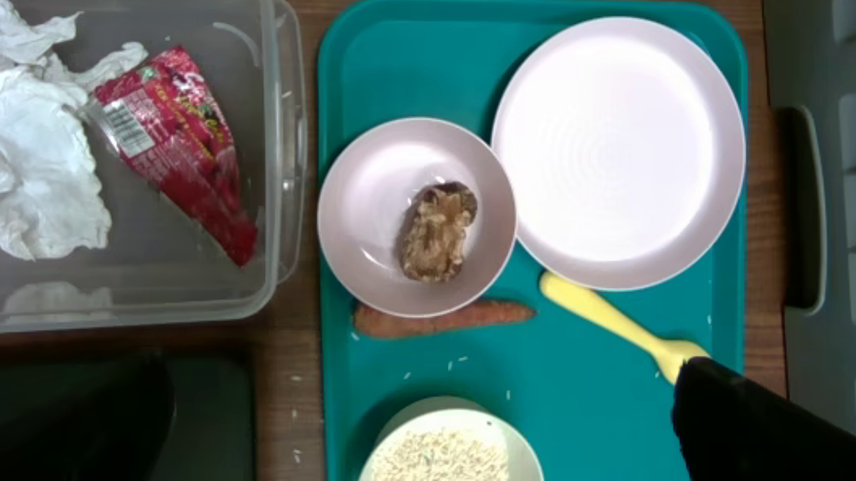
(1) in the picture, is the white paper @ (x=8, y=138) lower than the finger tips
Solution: No.
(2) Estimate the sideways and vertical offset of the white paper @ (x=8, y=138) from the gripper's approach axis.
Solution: Shift 23.2 centimeters to the left and 2.9 centimeters down.
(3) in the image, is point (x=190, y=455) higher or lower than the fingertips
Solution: In the image, point (x=190, y=455) appears lower than the fingertips.
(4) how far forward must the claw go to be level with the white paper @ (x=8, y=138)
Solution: Looks like 20.2 centimeters.
